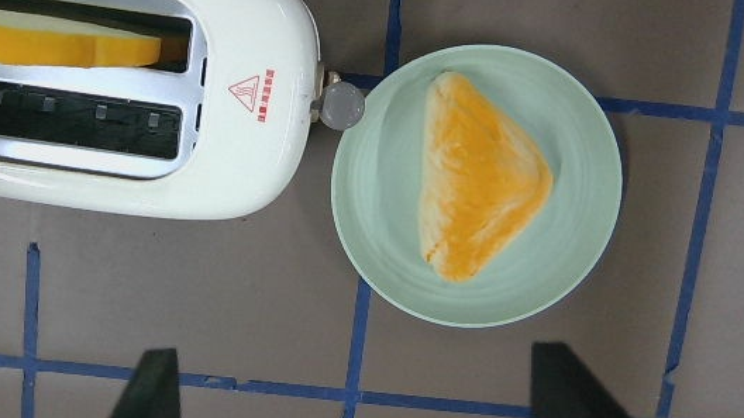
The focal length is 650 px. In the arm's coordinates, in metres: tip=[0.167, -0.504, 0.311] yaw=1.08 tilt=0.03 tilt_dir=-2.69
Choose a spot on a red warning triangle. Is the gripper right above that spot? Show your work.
Red warning triangle: pixel (245, 90)
Where the gripper would land: (330, 181)
Gap right in the picture ≈ -0.041 m
Gap up in the picture ≈ 0.066 m
Picture right, in the arm's axes = (cos(yaw), sin(yaw)) = (cos(1.08), sin(1.08)) = (0.471, 0.882)
Picture up, in the arm's axes = (-sin(yaw), cos(yaw)) = (-0.882, 0.471)
Move = gap right × picture right + gap up × picture up = -0.041 × (0.471, 0.882) + 0.066 × (-0.882, 0.471) = (-0.078, -0.005) m
Goal = tip + move = (0.167, -0.504) + (-0.078, -0.005) = (0.089, -0.509) m
Length of the move = √((-0.078)² + (-0.005)²) = 0.078 m
Lined up (within 0.02 m)? 0.078 ≥ 0.02, so no
